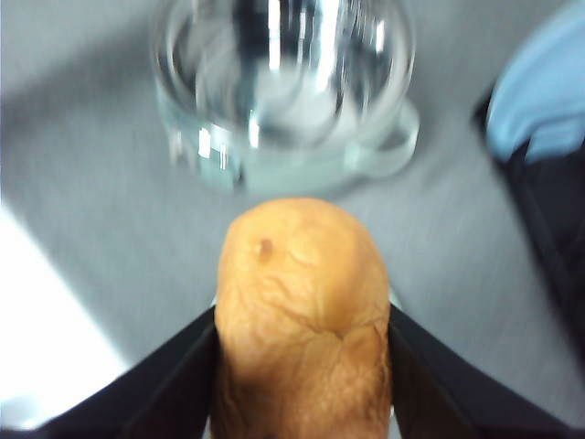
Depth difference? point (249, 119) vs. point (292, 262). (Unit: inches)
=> 14.5 inches more distance.
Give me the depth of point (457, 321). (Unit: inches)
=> I'd say 17.3 inches.
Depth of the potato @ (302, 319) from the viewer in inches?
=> About 3.7 inches from the camera.
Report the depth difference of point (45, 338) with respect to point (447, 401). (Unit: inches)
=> Point (45, 338) is farther by 13.3 inches.
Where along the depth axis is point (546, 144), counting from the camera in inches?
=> That's 18.9 inches.
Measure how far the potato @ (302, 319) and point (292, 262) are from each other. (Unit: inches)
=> roughly 0.6 inches
